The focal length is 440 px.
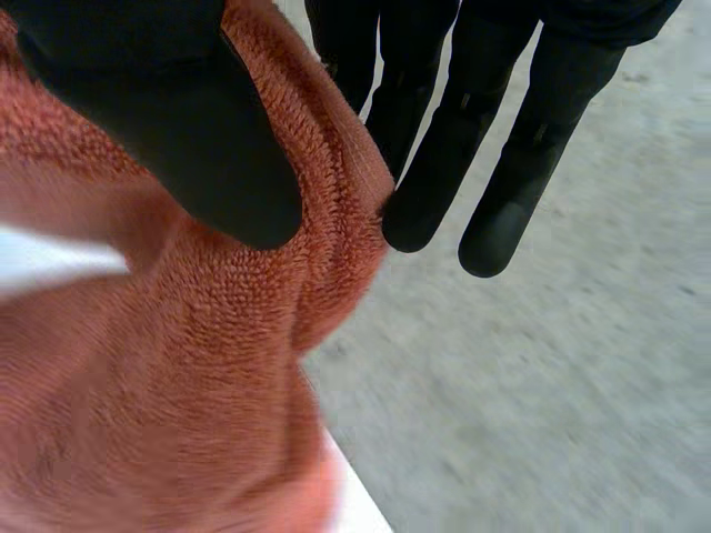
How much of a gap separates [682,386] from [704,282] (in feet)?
0.38

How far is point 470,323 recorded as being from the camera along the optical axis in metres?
0.55

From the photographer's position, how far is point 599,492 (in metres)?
0.48

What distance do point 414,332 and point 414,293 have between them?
0.05 metres

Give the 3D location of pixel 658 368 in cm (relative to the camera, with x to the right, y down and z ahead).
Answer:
(33.4, 11.5, 47.2)

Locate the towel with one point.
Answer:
[146,379]

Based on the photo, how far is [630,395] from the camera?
47.9 cm

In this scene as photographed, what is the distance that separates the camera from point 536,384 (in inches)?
20.18

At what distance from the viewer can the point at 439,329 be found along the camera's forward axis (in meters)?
0.56

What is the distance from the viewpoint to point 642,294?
1.588 ft

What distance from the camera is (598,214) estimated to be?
0.51m

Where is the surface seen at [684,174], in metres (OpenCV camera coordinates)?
(0.370, -0.098, 0.481)

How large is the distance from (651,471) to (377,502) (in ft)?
1.04

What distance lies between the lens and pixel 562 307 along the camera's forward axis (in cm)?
51.1

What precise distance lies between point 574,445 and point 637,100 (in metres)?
0.41
